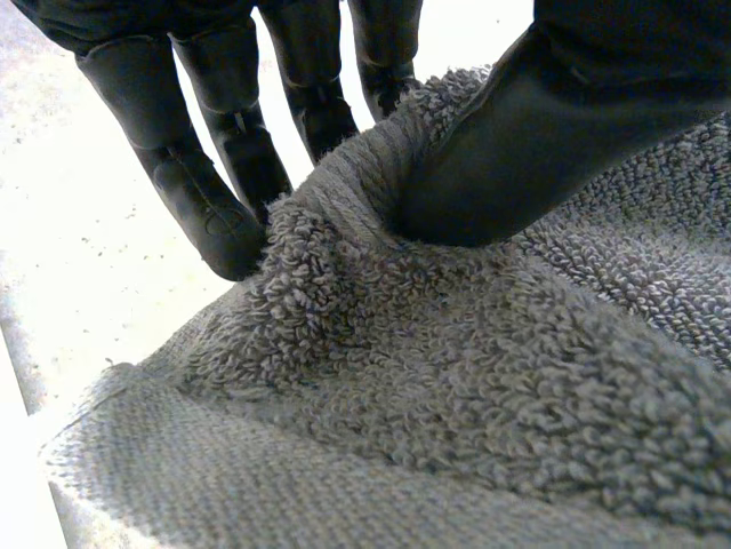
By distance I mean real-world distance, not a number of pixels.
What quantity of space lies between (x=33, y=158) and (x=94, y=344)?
33.4 centimetres

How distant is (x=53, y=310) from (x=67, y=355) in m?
0.073

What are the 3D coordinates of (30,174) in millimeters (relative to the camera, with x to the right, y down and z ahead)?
(-534, -165, 705)

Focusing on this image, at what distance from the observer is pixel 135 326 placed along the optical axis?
2.117 feet

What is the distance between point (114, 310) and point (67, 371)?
0.100 meters

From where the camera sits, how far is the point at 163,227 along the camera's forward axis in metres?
0.678

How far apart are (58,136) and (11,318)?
0.988ft

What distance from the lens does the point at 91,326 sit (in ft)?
2.085

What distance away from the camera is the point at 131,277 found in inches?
26.21

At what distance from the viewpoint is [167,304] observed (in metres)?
0.657

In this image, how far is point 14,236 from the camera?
0.676m

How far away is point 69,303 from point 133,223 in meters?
0.146

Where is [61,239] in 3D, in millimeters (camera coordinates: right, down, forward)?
(-462, -59, 673)

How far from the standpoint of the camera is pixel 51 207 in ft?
2.257

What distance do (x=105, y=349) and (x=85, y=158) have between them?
0.316 m

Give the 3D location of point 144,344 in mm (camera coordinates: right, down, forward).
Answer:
(-311, 93, 625)

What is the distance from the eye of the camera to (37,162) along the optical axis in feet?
2.332

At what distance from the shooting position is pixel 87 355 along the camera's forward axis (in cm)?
62.2
